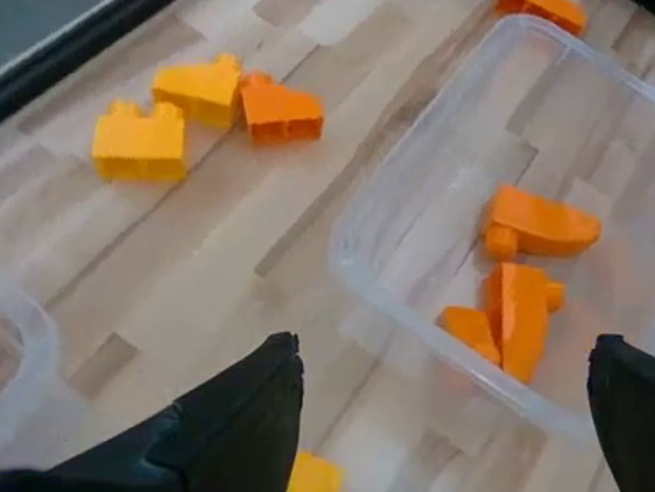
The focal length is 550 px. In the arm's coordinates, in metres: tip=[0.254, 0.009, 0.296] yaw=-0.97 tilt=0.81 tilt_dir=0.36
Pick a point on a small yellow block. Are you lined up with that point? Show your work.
Small yellow block: at (315, 480)
Going straight down, the gripper lands at: (307, 471)
Offset right in the image ~ 0.004 m
Offset up in the image ~ -0.007 m
Image right, in the arm's axes = (cos(yaw), sin(yaw)) = (cos(-0.97), sin(-0.97)) = (0.565, -0.825)
Image up, in the arm's axes = (-sin(yaw), cos(yaw)) = (0.825, 0.565)
Move = offset right * image right + offset up * image up = 0.004 * (0.565, -0.825) + (-0.007) * (0.825, 0.565) = (-0.004, -0.007) m
Goal = tip + move = (0.254, 0.009) + (-0.004, -0.007) = (0.250, 0.002) m
Length of the move = sqrt((-0.004)**2 + (-0.007)**2) = 0.008 m
Lined up (within 0.02 m)? 0.008 < 0.02, so yes
